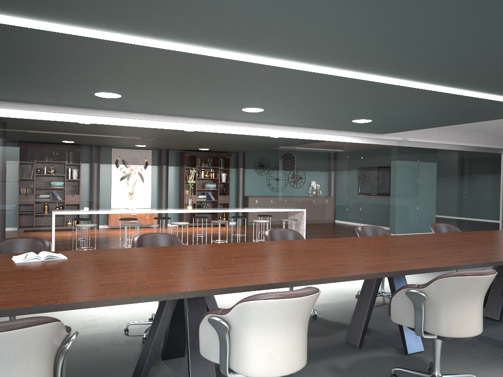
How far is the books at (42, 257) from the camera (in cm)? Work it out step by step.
Opposite edges: (11, 258), (62, 254)
Real span ≈ 31.3 cm
Span in pixels = √((62 - 11)² + (258 - 254)²) = 51 px
Focal length ≈ 440 px
Distance = focal length × real span / span in pixels = 440 × 31.3 / 51 = 270.0 cm
